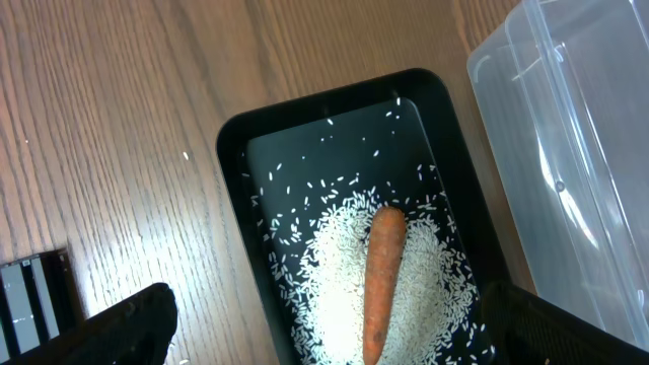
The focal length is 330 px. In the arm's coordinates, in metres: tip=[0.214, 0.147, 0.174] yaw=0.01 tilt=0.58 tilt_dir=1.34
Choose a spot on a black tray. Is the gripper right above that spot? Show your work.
Black tray: at (418, 138)
Going straight down, the gripper lands at: (291, 247)
Gap right in the image ≈ 0.111 m
Gap up in the image ≈ 0.097 m
Image right, in the arm's axes = (cos(yaw), sin(yaw)) = (cos(0.01), sin(0.01)) = (1.000, 0.010)
Image up, in the arm's axes = (-sin(yaw), cos(yaw)) = (-0.010, 1.000)
Move = gap right · image right + gap up · image up = 0.111 · (1.000, 0.010) + 0.097 · (-0.010, 1.000) = (0.110, 0.098) m
New position = tip + move = (0.214, 0.147) + (0.110, 0.098) = (0.324, 0.245) m
Length of the move = √(0.110² + 0.098²) = 0.147 m
Lined up (within 0.02 m)? 0.147 ≥ 0.02, so no
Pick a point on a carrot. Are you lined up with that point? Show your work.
Carrot: at (388, 223)
Going straight down, the gripper lands at: (291, 247)
Gap right in the image ≈ 0.074 m
Gap up in the image ≈ 0.020 m
Image right, in the arm's axes = (cos(yaw), sin(yaw)) = (cos(0.01), sin(0.01)) = (1.000, 0.010)
Image up, in the arm's axes = (-sin(yaw), cos(yaw)) = (-0.010, 1.000)
Move = gap right · image right + gap up · image up = 0.074 · (1.000, 0.010) + 0.020 · (-0.010, 1.000) = (0.074, 0.021) m
New position = tip + move = (0.214, 0.147) + (0.074, 0.021) = (0.288, 0.168) m
Length of the move = √(0.074² + 0.021²) = 0.077 m
Lined up (within 0.02 m)? 0.077 ≥ 0.02, so no
